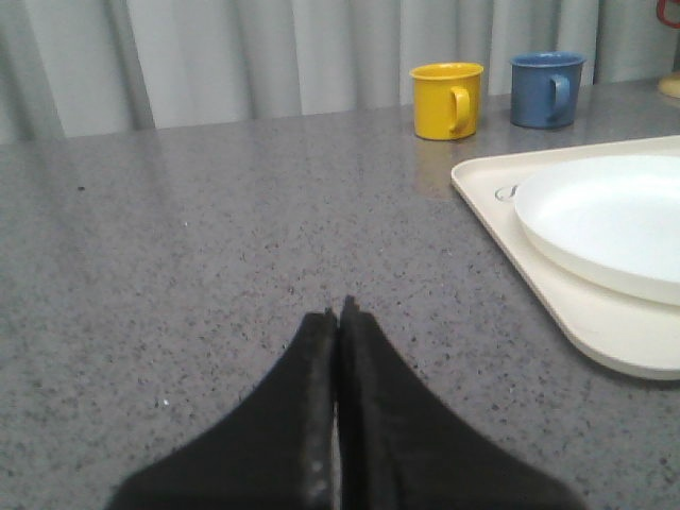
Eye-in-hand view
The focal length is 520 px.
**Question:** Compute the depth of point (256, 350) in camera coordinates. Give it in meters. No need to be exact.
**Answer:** 0.27 m

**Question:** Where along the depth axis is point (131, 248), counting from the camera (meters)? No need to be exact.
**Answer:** 0.39 m

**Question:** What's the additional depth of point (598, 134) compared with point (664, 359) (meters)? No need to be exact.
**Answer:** 0.30 m

